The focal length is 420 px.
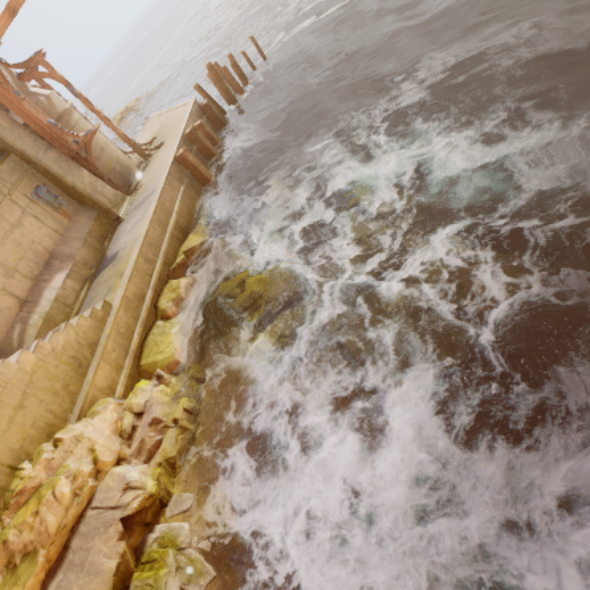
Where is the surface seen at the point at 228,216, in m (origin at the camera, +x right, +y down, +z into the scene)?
(-2.35, -2.67, 14.50)

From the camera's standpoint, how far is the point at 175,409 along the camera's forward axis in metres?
8.36

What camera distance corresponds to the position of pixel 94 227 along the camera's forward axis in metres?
13.4

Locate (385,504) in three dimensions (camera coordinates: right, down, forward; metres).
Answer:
(1.13, 2.71, 5.56)

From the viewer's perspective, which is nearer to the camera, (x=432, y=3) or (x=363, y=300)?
(x=363, y=300)

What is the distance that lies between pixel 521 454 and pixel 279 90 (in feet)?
58.9

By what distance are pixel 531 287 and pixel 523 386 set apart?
140 cm

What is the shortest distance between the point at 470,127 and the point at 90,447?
9.86 meters

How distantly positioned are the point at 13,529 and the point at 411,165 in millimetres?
9832

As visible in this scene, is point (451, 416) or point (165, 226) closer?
point (451, 416)

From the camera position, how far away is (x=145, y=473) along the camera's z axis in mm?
7370

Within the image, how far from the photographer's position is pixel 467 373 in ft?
19.8

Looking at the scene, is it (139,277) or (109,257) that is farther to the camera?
(109,257)

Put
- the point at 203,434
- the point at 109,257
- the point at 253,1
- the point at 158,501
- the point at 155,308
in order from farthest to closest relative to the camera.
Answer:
the point at 253,1
the point at 109,257
the point at 155,308
the point at 203,434
the point at 158,501

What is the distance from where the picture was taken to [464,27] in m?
12.2

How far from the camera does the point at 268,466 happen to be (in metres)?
6.72

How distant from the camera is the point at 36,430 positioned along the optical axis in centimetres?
730

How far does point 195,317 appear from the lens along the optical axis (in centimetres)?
1083

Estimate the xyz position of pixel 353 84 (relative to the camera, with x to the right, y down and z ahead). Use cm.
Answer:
(182, -694, 1456)

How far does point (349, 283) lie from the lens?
826 cm

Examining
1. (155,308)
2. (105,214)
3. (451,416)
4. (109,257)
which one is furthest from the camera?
(105,214)

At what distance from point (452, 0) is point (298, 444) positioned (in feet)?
45.2

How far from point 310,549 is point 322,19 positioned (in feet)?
73.8
